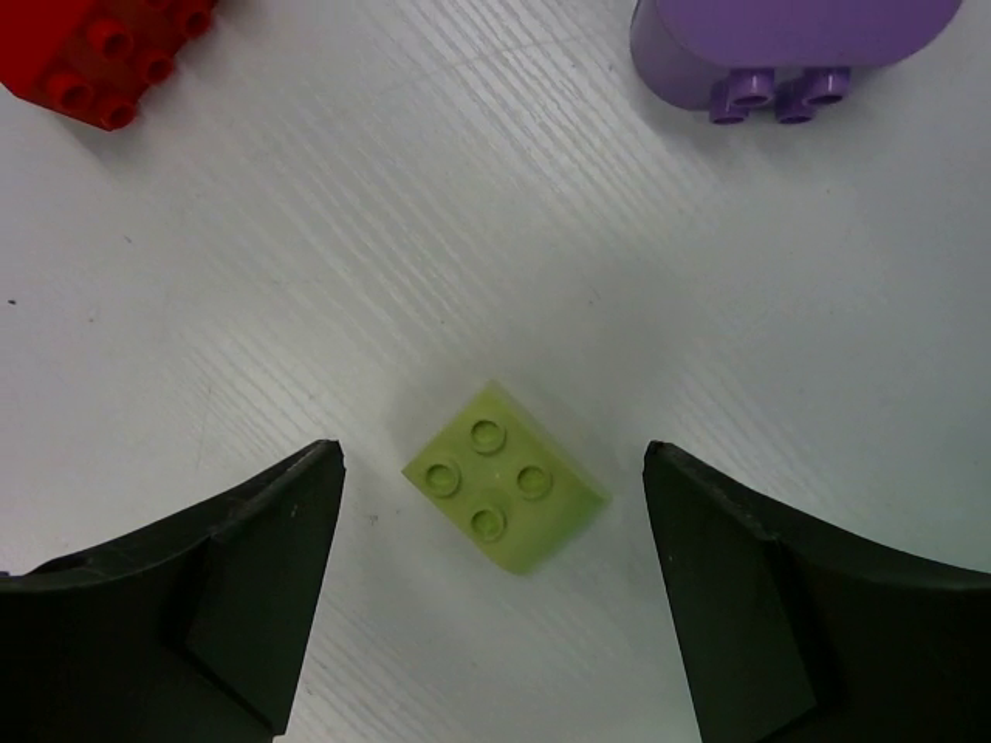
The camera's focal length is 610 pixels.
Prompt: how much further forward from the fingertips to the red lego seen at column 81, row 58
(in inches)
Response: around 2.6 in

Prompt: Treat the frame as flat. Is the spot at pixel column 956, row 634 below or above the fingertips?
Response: below

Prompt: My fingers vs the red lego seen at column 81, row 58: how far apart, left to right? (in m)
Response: 0.097 m to the left

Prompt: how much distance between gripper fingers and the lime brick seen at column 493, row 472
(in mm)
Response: around 6 mm

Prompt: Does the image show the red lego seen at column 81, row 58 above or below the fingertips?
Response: above

